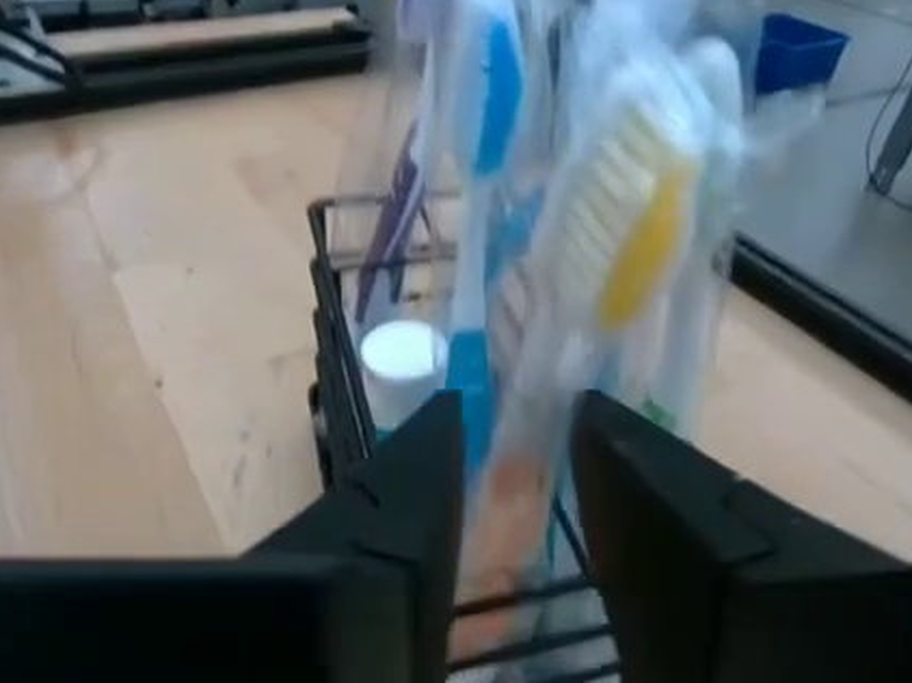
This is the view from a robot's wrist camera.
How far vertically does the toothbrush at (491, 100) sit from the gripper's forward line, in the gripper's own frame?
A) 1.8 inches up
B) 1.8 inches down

A

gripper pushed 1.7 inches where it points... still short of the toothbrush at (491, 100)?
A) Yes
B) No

B

